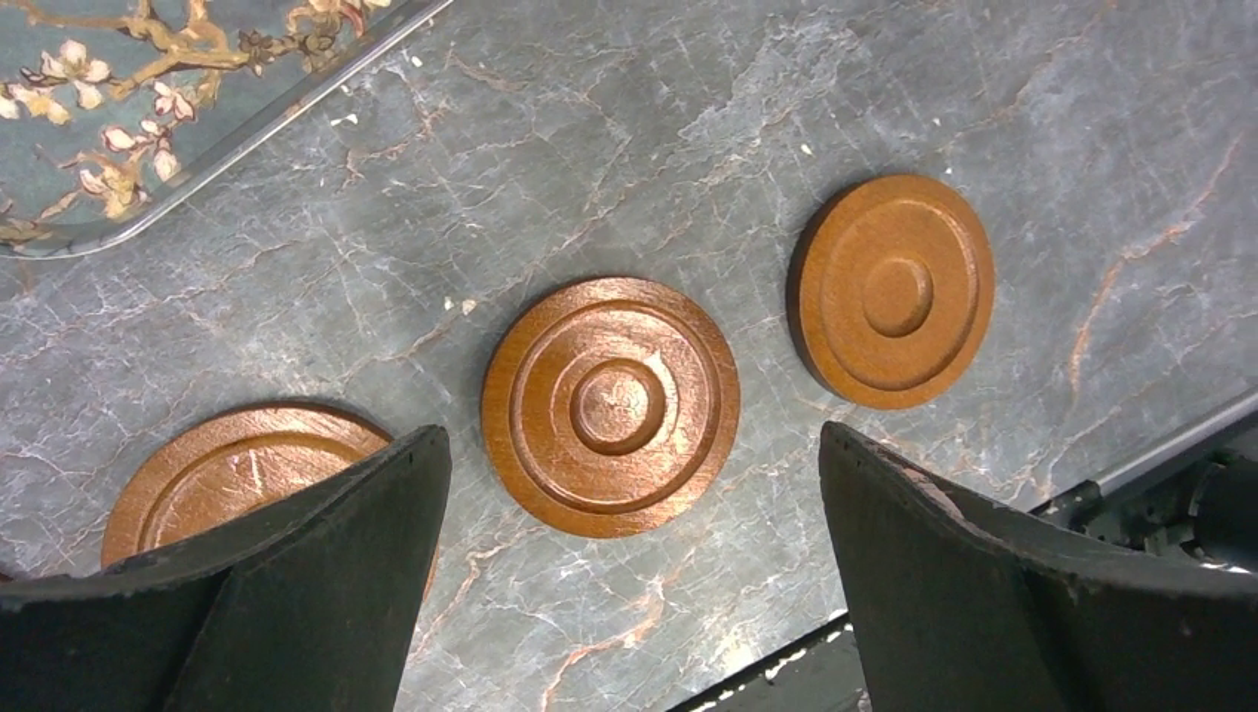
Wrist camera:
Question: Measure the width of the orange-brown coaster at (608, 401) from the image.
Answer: 0.108 meters.

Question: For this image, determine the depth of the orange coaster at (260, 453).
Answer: 0.228 meters.

